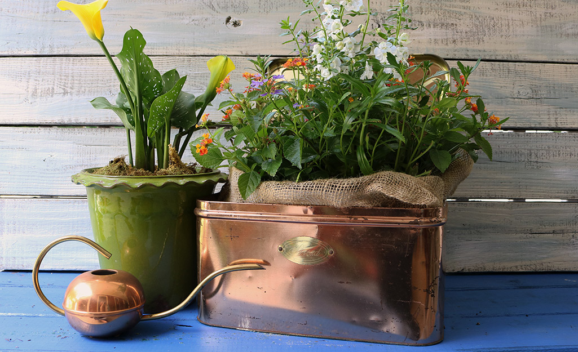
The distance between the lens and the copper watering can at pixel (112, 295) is 0.738 metres.
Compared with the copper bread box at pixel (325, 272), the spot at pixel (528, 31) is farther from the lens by 0.358 metres.
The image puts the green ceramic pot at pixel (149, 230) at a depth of 0.843 metres.
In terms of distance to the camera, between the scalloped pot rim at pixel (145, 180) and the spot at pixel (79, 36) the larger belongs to the spot at pixel (79, 36).
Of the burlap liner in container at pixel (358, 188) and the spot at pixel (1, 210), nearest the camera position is the burlap liner in container at pixel (358, 188).
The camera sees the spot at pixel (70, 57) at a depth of 1.108 metres.
